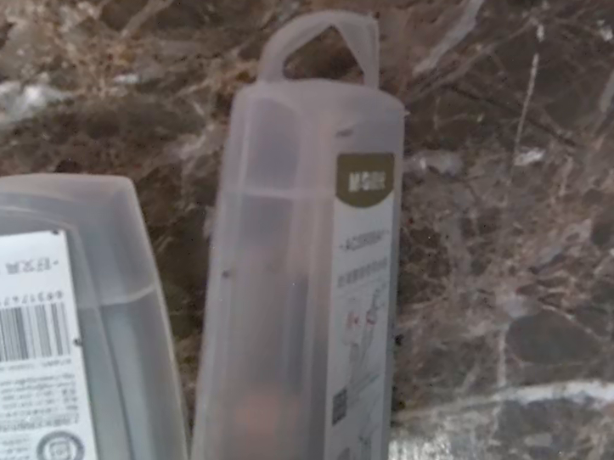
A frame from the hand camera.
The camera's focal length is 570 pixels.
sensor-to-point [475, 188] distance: 12.5cm
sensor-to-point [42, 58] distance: 11.9cm
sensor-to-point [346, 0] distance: 11.9cm
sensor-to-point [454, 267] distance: 12.8cm
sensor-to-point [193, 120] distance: 12.2cm
